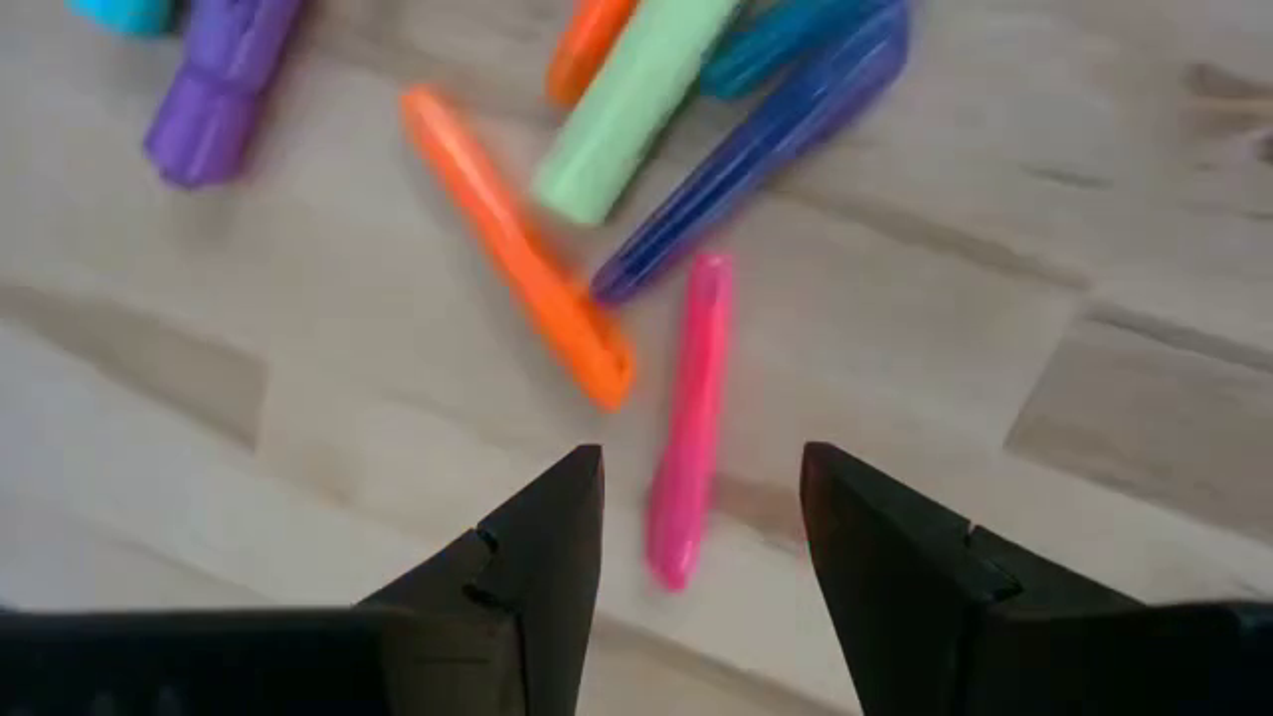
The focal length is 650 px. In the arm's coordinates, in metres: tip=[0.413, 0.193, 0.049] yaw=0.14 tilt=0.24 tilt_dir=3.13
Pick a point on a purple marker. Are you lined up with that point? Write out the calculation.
Purple marker: at (235, 36)
Going straight down, the gripper lands at: (739, 371)
Offset right in the picture ≈ -0.114 m
Offset up in the picture ≈ 0.075 m
Picture right, in the arm's axes = (cos(yaw), sin(yaw)) = (cos(0.14), sin(0.14)) = (0.990, 0.140)
Picture up, in the arm's axes = (-sin(yaw), cos(yaw)) = (-0.140, 0.990)
Move = offset right · picture right + offset up · picture up = -0.114 · (0.990, 0.140) + 0.075 · (-0.140, 0.990) = (-0.123, 0.058) m
New position = tip + move = (0.413, 0.193) + (-0.123, 0.058) = (0.290, 0.251) m
Distance to move = √((-0.123)² + 0.058²) = 0.136 m
Lined up (within 0.02 m)? 0.136 ≥ 0.02, so no
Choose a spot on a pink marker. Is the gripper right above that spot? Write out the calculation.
Pink marker: at (683, 480)
Going straight down, the gripper lands at: (739, 371)
Offset right in the picture ≈ -0.012 m
Offset up in the picture ≈ -0.028 m
Picture right, in the arm's axes = (cos(yaw), sin(yaw)) = (cos(0.14), sin(0.14)) = (0.990, 0.140)
Picture up, in the arm's axes = (-sin(yaw), cos(yaw)) = (-0.140, 0.990)
Move = offset right · picture right + offset up · picture up = -0.012 · (0.990, 0.140) + (-0.028) · (-0.140, 0.990) = (-0.008, -0.029) m
New position = tip + move = (0.413, 0.193) + (-0.008, -0.029) = (0.405, 0.164) m
Distance to move = √((-0.008)² + (-0.029)²) = 0.030 m
Lined up (within 0.02 m)? 0.030 ≥ 0.02, so no
